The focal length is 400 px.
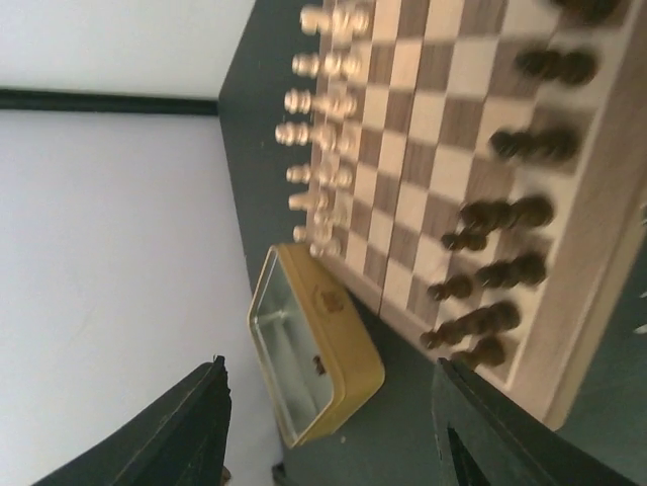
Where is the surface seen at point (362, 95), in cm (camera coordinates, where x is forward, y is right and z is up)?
(31.7, 3.5, 11.9)

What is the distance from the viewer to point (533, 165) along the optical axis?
0.199 metres

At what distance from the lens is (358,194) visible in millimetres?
339

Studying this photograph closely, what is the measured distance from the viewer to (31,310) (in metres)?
0.640

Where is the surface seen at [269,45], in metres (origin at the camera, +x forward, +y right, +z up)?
(0.529, -0.067, 0.267)

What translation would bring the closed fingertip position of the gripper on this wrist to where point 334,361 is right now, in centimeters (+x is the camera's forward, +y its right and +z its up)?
(26.7, 1.1, -7.4)

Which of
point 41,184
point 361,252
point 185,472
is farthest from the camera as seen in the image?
point 41,184

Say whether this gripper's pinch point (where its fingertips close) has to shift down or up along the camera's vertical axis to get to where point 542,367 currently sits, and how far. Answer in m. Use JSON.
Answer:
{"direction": "down", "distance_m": 0.032}

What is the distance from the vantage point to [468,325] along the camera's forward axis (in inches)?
7.99

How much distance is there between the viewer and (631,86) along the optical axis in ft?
0.523

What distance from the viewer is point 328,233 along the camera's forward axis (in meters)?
0.392

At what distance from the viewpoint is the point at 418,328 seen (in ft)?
0.953

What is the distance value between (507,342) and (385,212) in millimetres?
130

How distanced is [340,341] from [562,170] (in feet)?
0.820

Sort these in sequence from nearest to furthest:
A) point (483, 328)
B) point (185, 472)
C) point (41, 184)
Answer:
point (185, 472), point (483, 328), point (41, 184)

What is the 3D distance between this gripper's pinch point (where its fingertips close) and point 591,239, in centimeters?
15.2

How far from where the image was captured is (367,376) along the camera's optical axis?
36.7cm

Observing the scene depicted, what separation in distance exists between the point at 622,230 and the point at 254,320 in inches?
18.32

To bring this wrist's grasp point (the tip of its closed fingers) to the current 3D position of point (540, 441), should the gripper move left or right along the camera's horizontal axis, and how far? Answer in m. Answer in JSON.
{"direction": "right", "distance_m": 0.029}

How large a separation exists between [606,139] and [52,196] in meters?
0.794

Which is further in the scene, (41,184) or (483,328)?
(41,184)

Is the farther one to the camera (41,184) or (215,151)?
(215,151)

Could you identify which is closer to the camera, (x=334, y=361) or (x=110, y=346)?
(x=334, y=361)

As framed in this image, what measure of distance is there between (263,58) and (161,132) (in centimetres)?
35.1

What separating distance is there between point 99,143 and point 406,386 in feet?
2.328

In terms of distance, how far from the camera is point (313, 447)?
21.68 inches

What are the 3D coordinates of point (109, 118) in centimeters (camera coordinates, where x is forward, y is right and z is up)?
(76.5, -40.9, 24.4)
